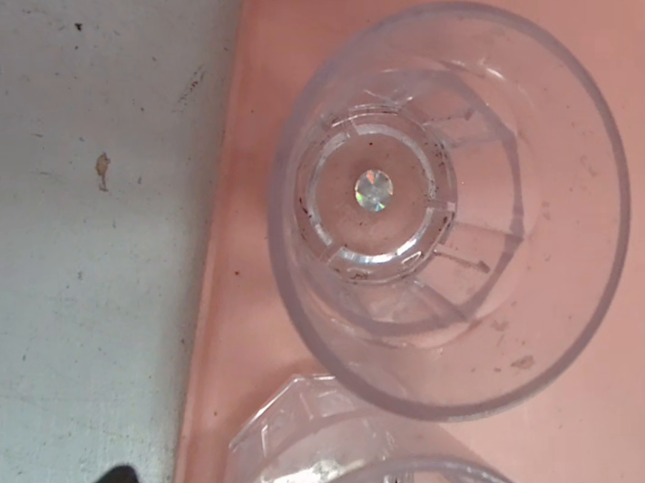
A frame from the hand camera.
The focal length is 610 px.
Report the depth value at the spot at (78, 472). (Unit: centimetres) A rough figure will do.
21 cm

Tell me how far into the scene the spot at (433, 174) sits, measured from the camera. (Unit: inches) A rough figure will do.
9 in

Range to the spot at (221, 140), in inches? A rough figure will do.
8 in

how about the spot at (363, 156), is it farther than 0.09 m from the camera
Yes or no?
Yes

